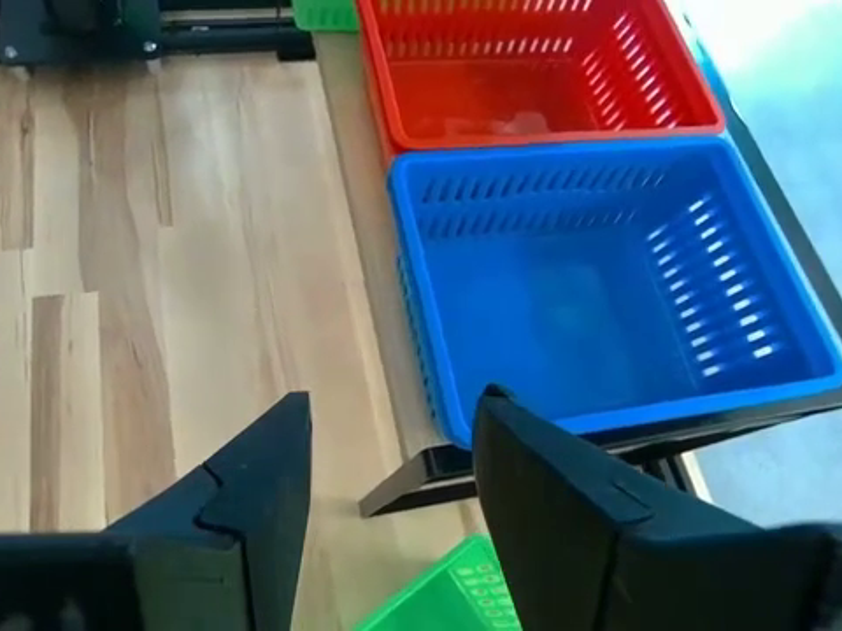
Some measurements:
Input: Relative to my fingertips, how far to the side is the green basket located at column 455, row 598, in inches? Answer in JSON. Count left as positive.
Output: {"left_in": -2.3}
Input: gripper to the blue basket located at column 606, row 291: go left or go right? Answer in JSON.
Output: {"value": "right"}
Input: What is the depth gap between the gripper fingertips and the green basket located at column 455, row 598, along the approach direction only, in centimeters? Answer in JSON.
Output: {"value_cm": 17.7}
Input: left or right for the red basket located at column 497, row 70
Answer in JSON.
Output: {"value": "right"}
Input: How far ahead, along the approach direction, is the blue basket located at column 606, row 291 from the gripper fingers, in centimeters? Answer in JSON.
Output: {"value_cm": 19.5}
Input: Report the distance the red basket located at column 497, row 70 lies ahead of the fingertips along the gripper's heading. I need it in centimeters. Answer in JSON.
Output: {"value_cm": 31.7}
